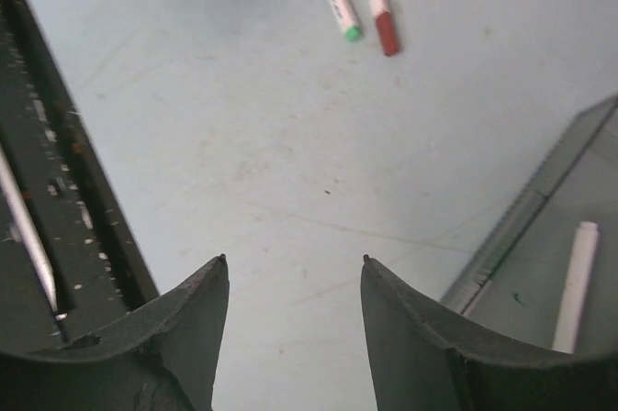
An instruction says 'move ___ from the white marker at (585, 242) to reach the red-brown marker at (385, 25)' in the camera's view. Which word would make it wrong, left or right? right
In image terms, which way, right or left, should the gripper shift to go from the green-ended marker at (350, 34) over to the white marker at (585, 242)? right
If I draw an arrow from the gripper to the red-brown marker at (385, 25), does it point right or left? right
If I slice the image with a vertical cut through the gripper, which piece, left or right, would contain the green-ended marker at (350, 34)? right
